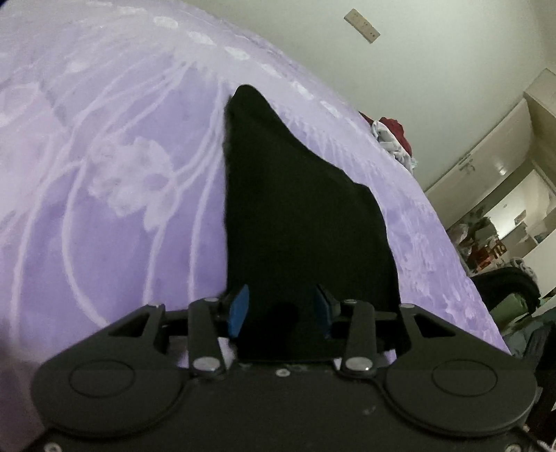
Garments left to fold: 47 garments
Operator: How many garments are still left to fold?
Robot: There are 47 garments left to fold.
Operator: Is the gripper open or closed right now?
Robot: Open
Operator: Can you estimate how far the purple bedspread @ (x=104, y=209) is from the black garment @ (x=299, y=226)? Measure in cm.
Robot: 14.3 cm.
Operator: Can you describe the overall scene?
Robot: A dark piece of cloth lies on a bed with a pale purple, flower-patterned cover, with the gripper at the near edge of the cloth. A small red and white bundle sits farther back on the bed. Behind it are a plain wall and some clutter off to the right, and the view is tilted.
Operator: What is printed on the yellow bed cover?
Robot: The bed cover is light purple rather than yellow, and it has a pale floral pattern.
